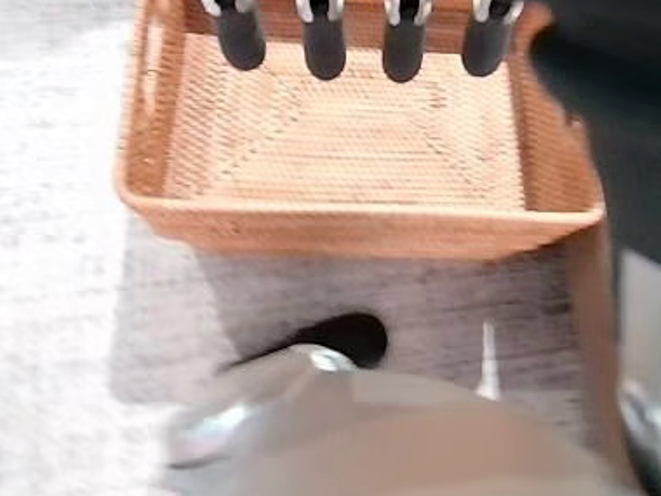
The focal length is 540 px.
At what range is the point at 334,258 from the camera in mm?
649

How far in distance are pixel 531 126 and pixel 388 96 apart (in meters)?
0.157

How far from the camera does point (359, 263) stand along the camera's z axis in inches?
25.53

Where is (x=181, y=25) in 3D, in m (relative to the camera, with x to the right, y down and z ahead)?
(-0.150, -0.229, 0.571)

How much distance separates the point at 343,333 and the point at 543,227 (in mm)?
257

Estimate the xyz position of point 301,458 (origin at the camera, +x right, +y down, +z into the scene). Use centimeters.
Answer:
(-0.7, 5.4, 14.1)

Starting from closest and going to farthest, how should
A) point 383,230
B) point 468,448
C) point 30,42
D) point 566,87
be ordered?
point 566,87, point 468,448, point 383,230, point 30,42

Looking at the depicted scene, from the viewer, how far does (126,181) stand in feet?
1.483

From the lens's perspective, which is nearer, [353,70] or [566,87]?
[566,87]

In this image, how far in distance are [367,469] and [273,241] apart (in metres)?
0.433

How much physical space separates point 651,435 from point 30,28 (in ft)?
2.719

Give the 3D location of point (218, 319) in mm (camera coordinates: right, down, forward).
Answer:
(-126, 81, 640)

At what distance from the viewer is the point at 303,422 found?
0.220 m

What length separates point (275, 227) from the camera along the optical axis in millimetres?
498

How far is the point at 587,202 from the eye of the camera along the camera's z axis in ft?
1.461

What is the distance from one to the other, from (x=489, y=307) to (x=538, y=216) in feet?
0.760

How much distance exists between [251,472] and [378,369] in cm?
48.0

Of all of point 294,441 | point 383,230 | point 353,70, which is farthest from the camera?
point 353,70

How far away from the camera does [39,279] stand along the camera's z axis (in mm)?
657

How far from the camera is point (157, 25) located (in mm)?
497

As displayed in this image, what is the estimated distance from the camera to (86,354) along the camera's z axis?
635mm

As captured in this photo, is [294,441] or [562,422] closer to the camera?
[294,441]
